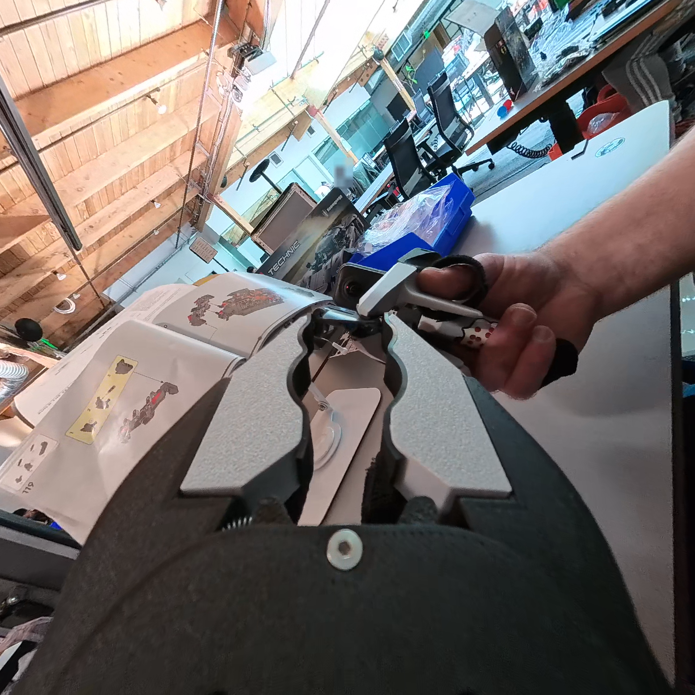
The point at (371, 174) appears at a camera distance of 495.3 centimeters.
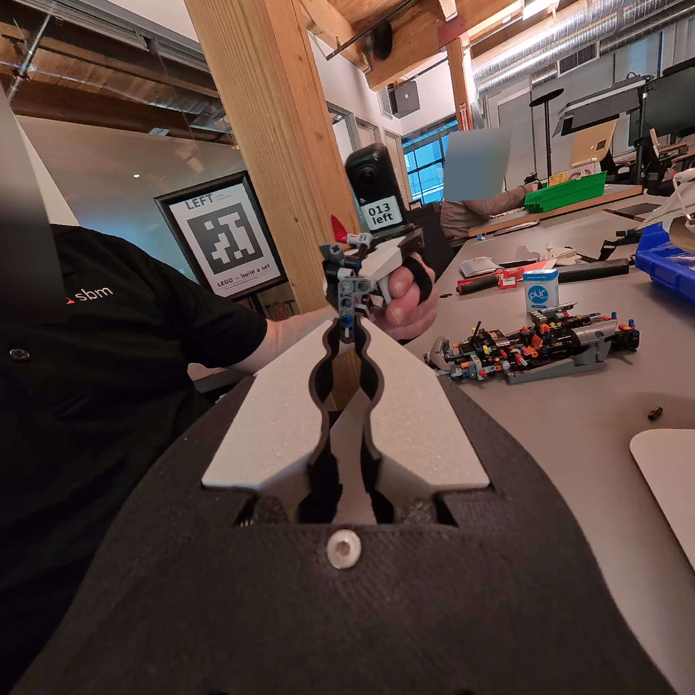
The point at (448, 255) appears at a camera distance of 128.1 centimeters.
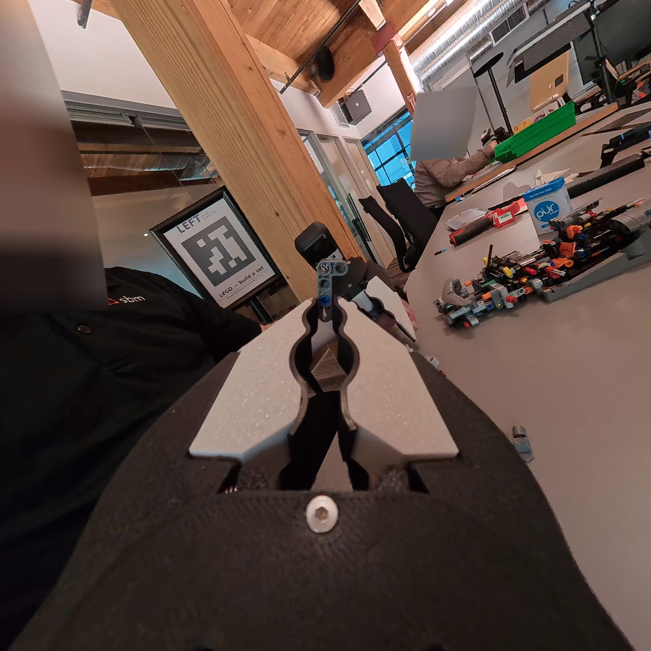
The point at (526, 10) appears at a camera distance of 470.9 centimeters.
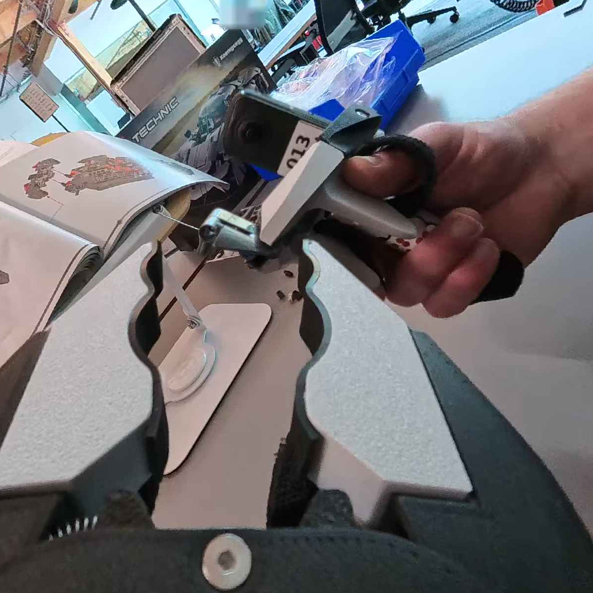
The point at (494, 150) appears at a camera distance of 22.0 centimeters.
